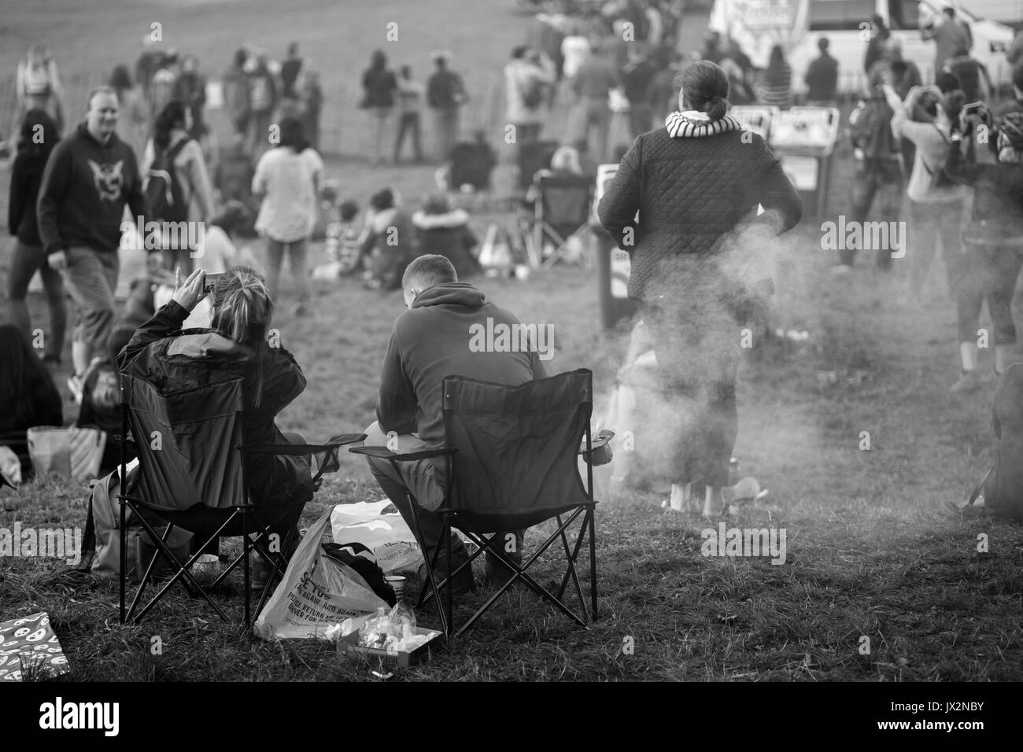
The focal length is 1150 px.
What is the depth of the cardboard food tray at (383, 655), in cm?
379.5
